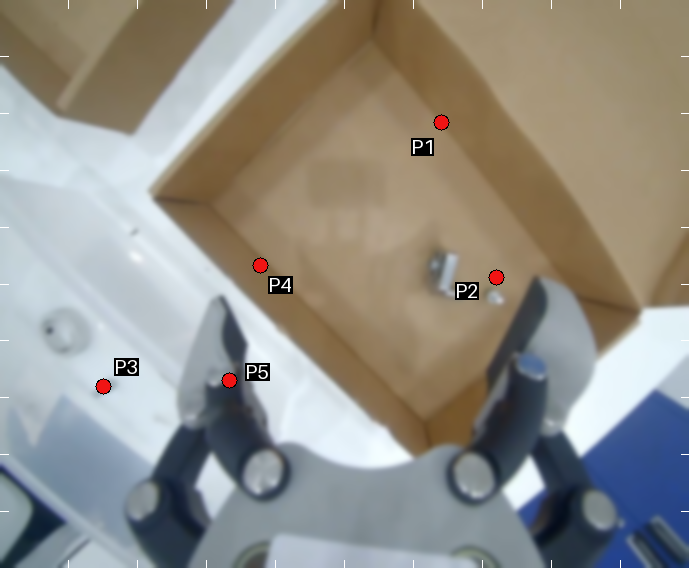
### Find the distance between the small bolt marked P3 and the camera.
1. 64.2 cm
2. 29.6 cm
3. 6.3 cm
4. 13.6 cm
2

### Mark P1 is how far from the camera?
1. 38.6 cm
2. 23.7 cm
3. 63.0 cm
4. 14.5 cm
2

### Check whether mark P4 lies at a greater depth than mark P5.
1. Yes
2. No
1

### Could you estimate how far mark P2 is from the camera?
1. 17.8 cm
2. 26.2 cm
2

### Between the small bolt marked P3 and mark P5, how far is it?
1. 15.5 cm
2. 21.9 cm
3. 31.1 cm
3

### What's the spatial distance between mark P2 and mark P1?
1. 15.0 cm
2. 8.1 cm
1

